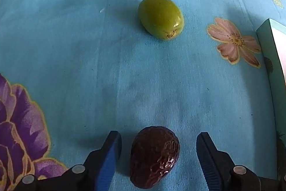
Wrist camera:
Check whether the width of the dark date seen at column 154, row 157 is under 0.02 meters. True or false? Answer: false
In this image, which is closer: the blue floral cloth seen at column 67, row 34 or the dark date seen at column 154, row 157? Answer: the dark date
